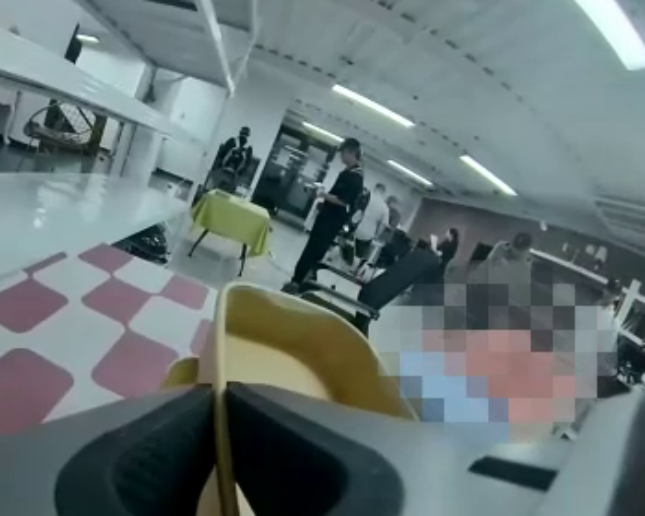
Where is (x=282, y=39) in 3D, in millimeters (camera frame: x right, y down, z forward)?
(-325, -3002, 3282)

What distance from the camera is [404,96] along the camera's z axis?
12.868ft

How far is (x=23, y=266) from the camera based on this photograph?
30.2 centimetres

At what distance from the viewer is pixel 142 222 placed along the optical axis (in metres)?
0.910

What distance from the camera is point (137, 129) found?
1490 millimetres

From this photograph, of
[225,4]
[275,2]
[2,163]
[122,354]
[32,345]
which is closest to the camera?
[32,345]

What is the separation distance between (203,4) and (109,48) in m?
4.393

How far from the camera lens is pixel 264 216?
250.1 centimetres

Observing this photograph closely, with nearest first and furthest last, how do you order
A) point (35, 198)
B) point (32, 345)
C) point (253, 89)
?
point (32, 345) → point (35, 198) → point (253, 89)

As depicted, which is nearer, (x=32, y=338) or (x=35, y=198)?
(x=32, y=338)

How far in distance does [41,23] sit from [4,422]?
4.028 m

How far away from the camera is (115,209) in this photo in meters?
0.860

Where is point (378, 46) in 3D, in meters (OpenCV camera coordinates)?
(0.810, -2.378, 2.903)

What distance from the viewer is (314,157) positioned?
16.062 feet

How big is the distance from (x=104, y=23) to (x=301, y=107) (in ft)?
13.605

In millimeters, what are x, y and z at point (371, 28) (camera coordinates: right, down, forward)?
(698, -2388, 2598)

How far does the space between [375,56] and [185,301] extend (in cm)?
386.5

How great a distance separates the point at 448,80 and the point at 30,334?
158.51 inches

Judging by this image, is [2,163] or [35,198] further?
[2,163]

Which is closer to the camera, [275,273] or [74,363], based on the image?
[74,363]

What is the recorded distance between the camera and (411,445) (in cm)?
6.9

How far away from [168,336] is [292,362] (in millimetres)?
167

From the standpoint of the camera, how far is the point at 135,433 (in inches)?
2.23
